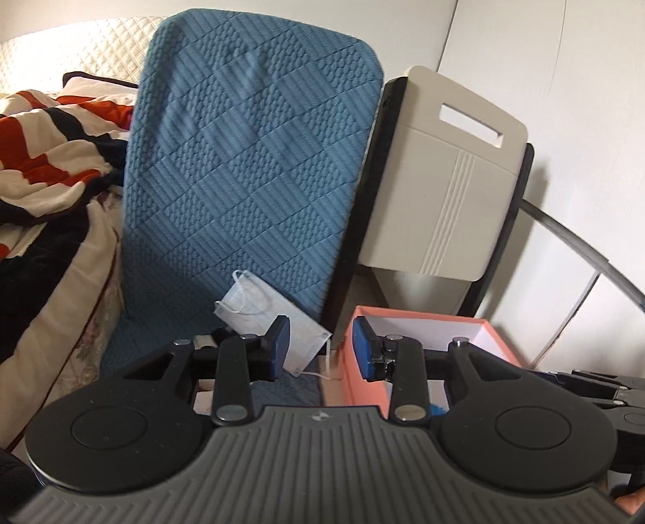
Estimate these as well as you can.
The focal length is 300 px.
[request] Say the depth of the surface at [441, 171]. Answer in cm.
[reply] 45.9
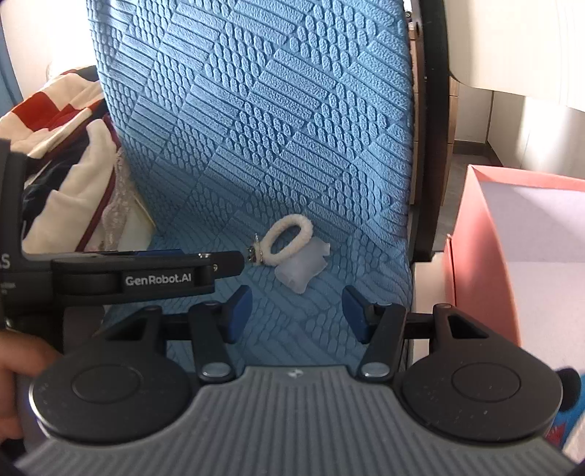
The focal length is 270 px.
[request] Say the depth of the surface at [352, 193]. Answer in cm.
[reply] 27.4
